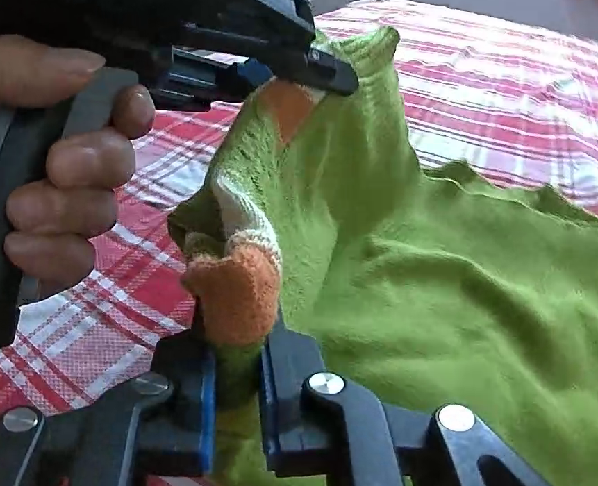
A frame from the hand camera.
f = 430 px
> Pixel (162, 318) or pixel (494, 162), farther from camera? Reply in plain English.
My answer is pixel (494, 162).
> Need the closer of pixel (160, 372) and pixel (471, 89) to the camera. Reply in plain English.
Looks like pixel (160, 372).
> camera to pixel (430, 302) distance pls
Measure in inches. Reply in plain English.
It's 8 inches away.
> I'd like the distance from the camera to pixel (21, 35). Measure in inches. Reply in plain English.
4 inches or so.
> Camera-to-pixel (47, 332) range? Measure in inches. Reply in plain English.
8 inches or so.
